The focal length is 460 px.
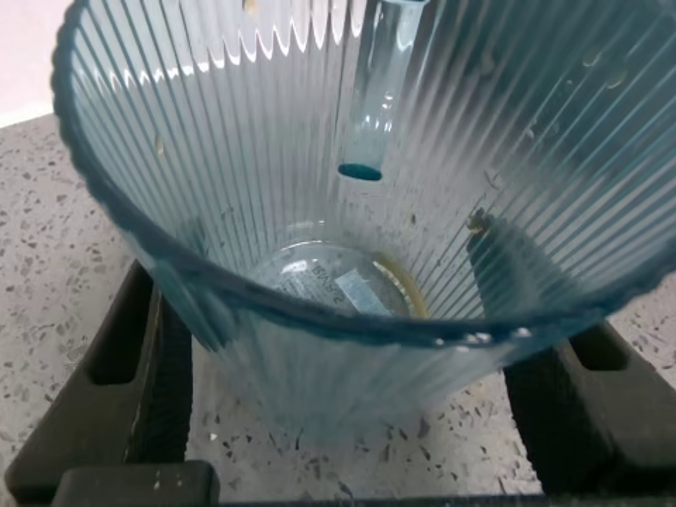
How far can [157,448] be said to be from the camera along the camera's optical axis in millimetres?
75

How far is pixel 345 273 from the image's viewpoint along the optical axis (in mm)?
154

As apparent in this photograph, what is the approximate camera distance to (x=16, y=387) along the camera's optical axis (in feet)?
0.431

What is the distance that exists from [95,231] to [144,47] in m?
0.101

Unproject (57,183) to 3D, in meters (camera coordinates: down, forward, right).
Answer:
(-0.028, 0.173, -0.112)

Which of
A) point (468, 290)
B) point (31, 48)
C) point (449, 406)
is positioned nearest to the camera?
point (468, 290)

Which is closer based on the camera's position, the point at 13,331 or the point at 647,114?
the point at 647,114

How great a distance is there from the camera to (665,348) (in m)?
0.162

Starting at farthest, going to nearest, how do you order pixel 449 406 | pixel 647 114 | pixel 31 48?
1. pixel 31 48
2. pixel 449 406
3. pixel 647 114

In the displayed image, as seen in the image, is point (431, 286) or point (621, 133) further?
point (431, 286)

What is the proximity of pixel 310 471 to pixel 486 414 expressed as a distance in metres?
0.057

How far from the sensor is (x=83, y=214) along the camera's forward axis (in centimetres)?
16.6

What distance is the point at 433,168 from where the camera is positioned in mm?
129

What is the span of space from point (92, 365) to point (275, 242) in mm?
83

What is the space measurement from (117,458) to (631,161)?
97 millimetres

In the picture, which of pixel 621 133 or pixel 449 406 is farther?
pixel 449 406

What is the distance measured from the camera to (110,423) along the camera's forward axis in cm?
6.7

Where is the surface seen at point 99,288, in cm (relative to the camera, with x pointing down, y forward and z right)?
(1.2, 15.1, -8.3)

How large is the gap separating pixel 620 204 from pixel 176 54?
0.090 m

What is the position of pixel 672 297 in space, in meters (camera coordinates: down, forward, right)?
(0.016, 0.173, 0.120)

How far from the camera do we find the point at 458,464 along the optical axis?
0.135 metres

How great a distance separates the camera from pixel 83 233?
6.39 inches
